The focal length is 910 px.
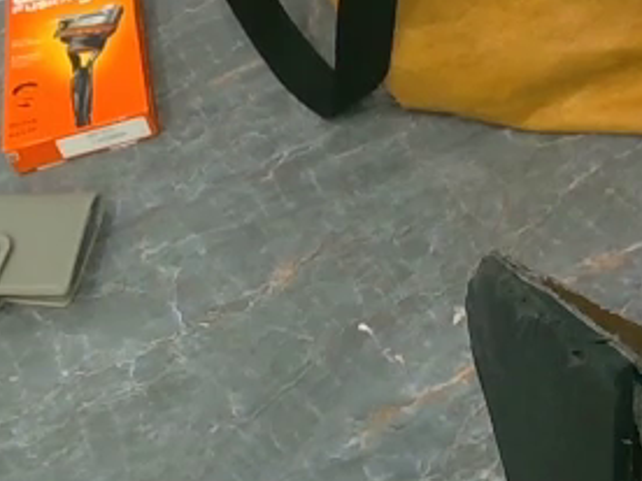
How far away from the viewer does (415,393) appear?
17.84 inches

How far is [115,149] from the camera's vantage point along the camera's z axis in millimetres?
583

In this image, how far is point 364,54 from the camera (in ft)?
1.66

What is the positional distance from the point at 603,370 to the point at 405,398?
0.35 m

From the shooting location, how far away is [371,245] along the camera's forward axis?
0.51 m

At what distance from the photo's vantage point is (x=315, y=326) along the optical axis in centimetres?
48.3

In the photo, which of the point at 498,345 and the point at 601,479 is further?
the point at 498,345

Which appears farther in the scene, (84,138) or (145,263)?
(84,138)

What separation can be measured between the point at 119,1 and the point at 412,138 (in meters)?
0.25

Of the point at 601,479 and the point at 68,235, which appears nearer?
the point at 601,479

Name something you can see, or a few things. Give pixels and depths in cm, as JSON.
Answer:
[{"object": "card holder", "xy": [17, 247], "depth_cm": 51.8}]

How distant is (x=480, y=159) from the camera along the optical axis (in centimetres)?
53.3

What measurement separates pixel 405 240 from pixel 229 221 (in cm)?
10.4

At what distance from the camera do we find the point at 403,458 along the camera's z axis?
43.5cm

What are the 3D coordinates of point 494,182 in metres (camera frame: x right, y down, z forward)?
(0.095, -0.033, 0.521)

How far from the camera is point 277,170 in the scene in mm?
551

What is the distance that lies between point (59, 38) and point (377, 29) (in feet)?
0.85

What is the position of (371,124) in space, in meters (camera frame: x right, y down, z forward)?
(0.029, -0.072, 0.562)
